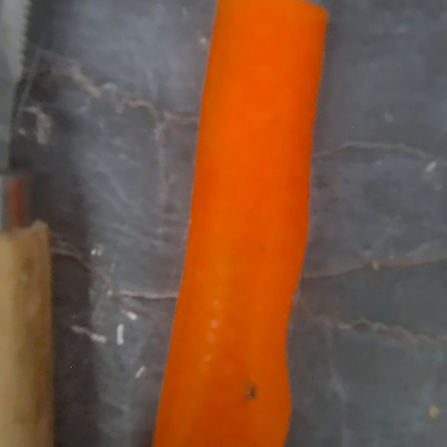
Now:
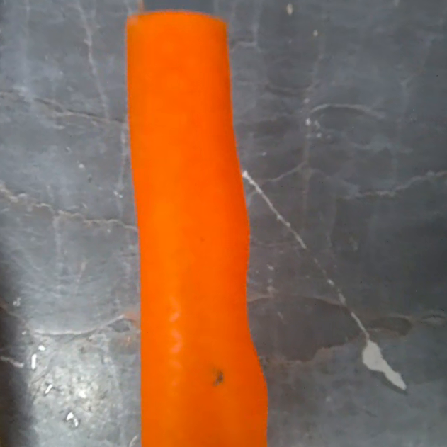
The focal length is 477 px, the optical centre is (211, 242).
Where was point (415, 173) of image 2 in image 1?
out of view
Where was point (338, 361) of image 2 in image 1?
out of view
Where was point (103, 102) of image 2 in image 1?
out of view
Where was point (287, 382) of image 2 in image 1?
out of view
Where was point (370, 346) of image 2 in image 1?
out of view
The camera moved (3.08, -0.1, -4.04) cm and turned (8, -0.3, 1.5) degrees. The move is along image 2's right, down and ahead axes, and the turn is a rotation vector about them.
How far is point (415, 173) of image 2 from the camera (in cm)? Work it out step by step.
Match in image 1: out of view, so can't triangulate
Depth ~ 11.8 cm
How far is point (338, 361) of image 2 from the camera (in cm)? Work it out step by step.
Match in image 1: out of view, so can't triangulate
Depth ~ 12.4 cm
